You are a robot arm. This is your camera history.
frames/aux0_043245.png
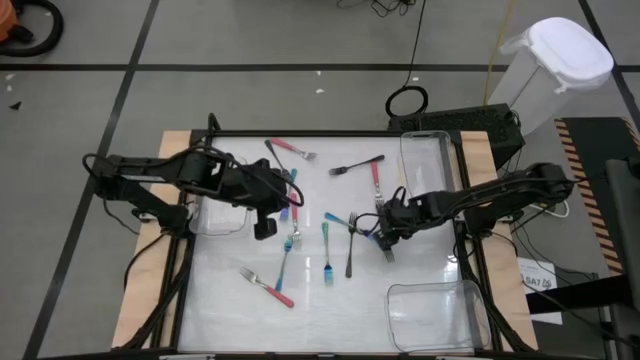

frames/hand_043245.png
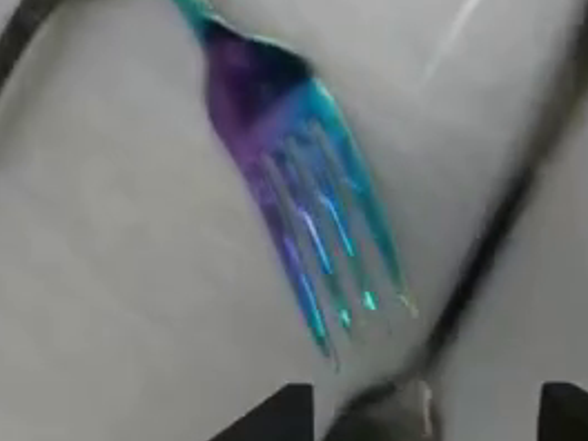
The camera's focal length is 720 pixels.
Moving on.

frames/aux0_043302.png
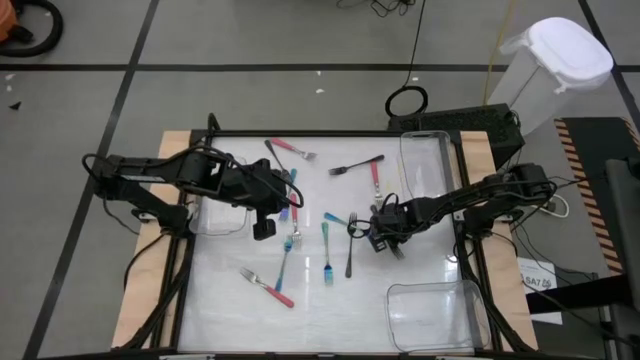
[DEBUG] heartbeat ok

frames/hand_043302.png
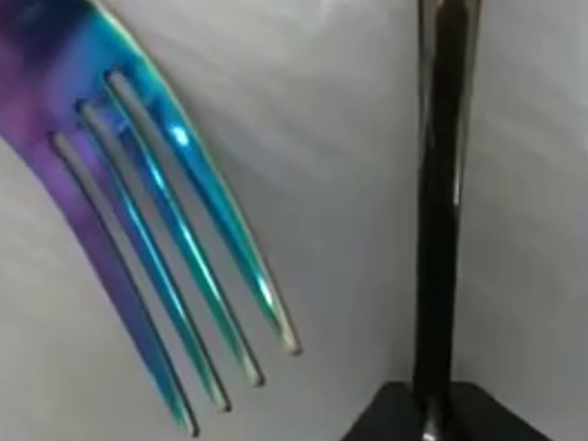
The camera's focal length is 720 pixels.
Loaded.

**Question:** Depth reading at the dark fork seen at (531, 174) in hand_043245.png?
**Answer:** Around 136 millimetres.

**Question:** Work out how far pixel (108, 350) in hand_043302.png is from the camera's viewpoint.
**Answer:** Around 110 millimetres.

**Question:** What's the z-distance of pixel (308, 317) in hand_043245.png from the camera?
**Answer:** Around 153 millimetres.

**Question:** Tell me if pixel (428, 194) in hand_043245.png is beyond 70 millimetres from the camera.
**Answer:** Yes.

